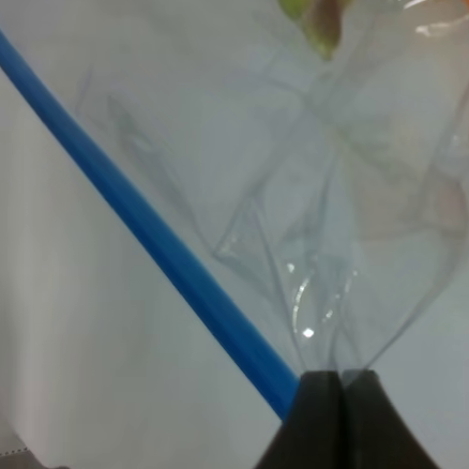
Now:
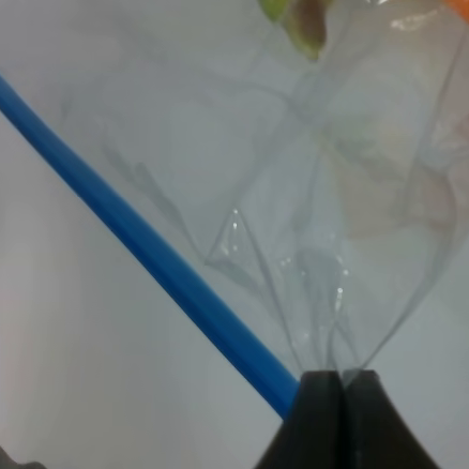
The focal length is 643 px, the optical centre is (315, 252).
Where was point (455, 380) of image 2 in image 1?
out of view
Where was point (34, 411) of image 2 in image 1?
[62, 415]
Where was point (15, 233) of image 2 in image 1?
[44, 240]
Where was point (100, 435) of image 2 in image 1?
[126, 439]
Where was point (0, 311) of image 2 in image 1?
[29, 316]
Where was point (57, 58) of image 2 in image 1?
[86, 69]
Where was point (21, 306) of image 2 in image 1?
[50, 312]
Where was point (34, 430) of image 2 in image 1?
[62, 434]
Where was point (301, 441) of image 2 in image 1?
on the gripper
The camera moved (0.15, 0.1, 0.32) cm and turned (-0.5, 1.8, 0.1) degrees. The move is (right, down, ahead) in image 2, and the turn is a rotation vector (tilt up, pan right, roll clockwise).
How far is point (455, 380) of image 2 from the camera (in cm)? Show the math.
Match in image 1: out of view, so can't triangulate
Depth ≈ 24.7 cm
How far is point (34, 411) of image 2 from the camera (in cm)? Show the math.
Match in image 1: (62, 415)
Lens distortion: small
Without the rotation = (62, 415) rotated by (0.5, -1.8, -0.1) degrees = (39, 412)
Shift in x = 39 - 34 = 5 px, too small to triangulate
Depth ≈ 45.4 cm
